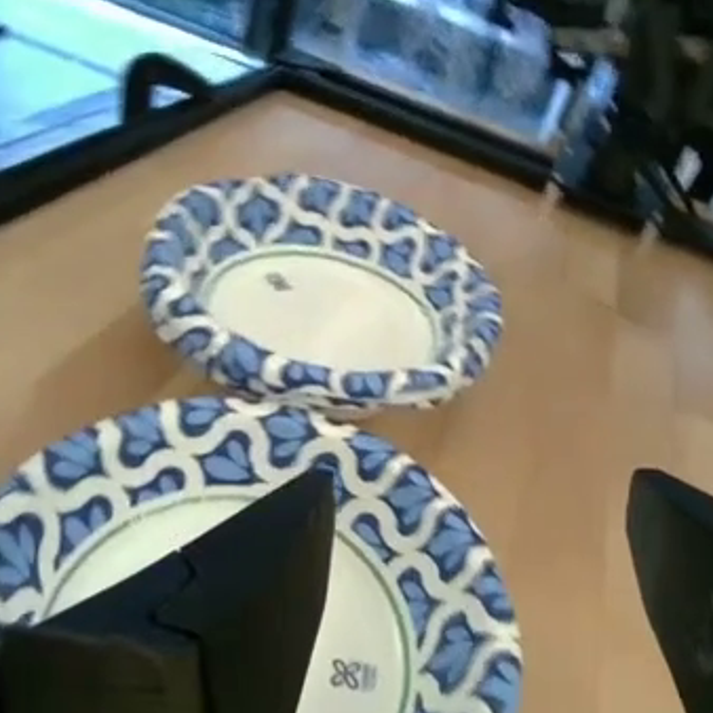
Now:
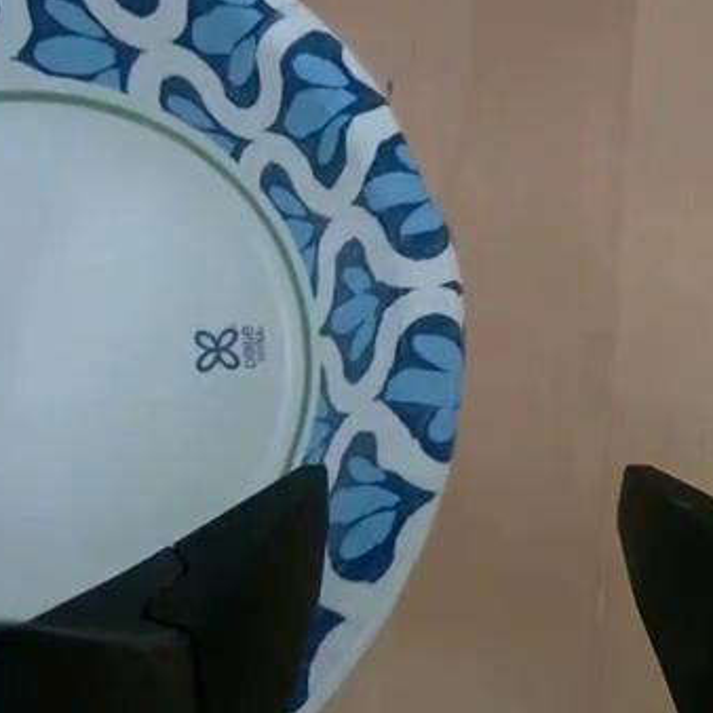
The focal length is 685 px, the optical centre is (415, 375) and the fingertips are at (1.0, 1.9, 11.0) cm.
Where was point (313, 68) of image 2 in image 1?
[453, 521]
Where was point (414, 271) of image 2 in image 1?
[498, 627]
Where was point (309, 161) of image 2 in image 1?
[438, 567]
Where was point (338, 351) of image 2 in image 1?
[435, 679]
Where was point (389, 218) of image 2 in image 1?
[486, 599]
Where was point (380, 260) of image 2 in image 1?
[478, 620]
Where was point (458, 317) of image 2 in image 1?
[519, 658]
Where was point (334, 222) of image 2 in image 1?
[445, 603]
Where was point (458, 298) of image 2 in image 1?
[519, 648]
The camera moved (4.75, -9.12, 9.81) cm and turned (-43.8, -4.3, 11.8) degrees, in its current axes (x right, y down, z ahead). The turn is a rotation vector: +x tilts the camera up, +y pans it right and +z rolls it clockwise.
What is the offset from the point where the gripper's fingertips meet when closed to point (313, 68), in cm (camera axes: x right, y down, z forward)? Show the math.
In image 1: (453, 521)
Lens distortion: small
Corrected for the turn = (453, 521) rotated by (43.8, 4.3, -11.8) degrees = (489, -67)
Parallax in x = 489 - 313 = 176 px
Pixels from centre = 489 - 415 = 74 px
Depth = (focal length * move right - pixels from centre * move ahead) / parallax = (685 * 4.75 - 74 * 9.81) / 176 = (3253.75 - 725.94) / 176 = 2527.81 / 176 = 14.4 cm
Right of the camera = (x - centre x) * depth / focal length = (313 - 415) * 14.4 / 685 = -2.1 cm
Down from the camera = (y - centre y) * depth / focal length = (68 - 375) * 14.4 / 685 = -6.5 cm
From the fingertips = (right, down, depth) - fingertips = (-2.1, -6.5, 14.4) - (1.0, 1.9, 11.0) = (-3.1, -8.4, 3.4) cm
Would the fingertips close on that exact spot? no
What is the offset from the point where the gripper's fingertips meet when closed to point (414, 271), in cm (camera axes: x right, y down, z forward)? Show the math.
In image 1: (498, 627)
Lens distortion: small
Corrected for the turn = (498, 627) rotated by (43.8, 4.3, -11.8) degrees = (551, 48)
Parallax in y = 48 - 271 = -223 px
Pixels from centre = 48 - 375 = -327 px
Depth = (focal length * move down - pixels from centre * move ahead) / parallax = (685 * (-9.12) - (-327) * 9.81) / (-223) = (-6247.2 - (-3207.87)) / (-223) = -3039.33 / (-223) = 13.6 cm
Right of the camera = (x - centre x) * depth / focal length = (414 - 415) * 13.6 / 685 = 0.0 cm
Down from the camera = (y - centre y) * depth / focal length = (271 - 375) * 13.6 / 685 = -2.1 cm
From the fingertips = (right, down, depth) - fingertips = (0.0, -2.1, 13.6) - (1.0, 1.9, 11.0) = (-1.0, -4.0, 2.6) cm
Would the fingertips close on that exact spot? no
